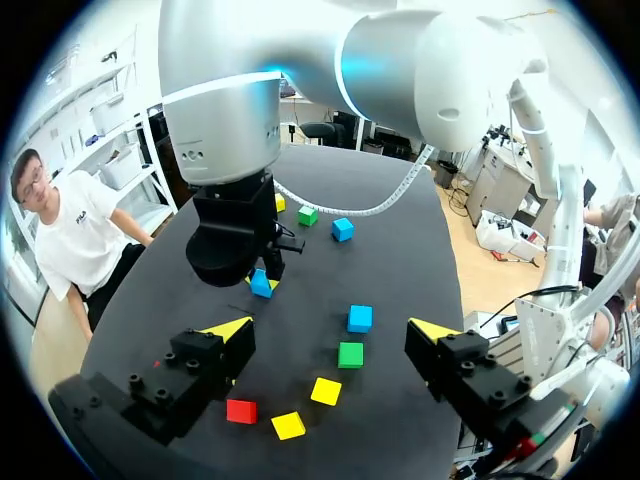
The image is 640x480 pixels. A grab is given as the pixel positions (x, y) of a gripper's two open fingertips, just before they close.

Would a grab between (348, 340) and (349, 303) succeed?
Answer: Yes

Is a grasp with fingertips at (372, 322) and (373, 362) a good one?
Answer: No

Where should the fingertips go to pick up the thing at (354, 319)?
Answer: [[340, 320], [375, 323]]

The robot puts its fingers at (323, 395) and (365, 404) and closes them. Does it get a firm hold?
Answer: No

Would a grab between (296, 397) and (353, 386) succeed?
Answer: Yes

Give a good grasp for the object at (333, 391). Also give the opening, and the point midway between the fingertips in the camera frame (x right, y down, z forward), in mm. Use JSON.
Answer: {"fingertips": [[306, 386], [344, 397]], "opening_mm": 51, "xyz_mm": [-5, 188, 220]}

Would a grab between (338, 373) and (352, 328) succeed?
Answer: No

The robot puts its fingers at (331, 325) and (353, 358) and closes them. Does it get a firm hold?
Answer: No

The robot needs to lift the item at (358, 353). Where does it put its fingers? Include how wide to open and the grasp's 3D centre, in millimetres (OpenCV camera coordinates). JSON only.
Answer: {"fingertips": [[329, 357], [367, 357]], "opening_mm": 52, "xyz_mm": [26, 154, 255]}

